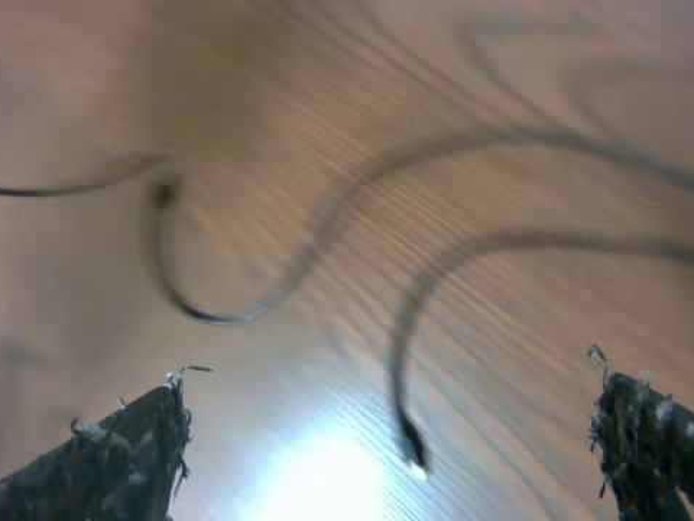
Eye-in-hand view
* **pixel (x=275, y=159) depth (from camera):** 39 centimetres
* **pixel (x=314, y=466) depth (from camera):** 33 centimetres
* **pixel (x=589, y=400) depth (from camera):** 26 centimetres
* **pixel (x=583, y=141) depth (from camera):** 29 centimetres
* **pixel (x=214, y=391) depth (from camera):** 37 centimetres
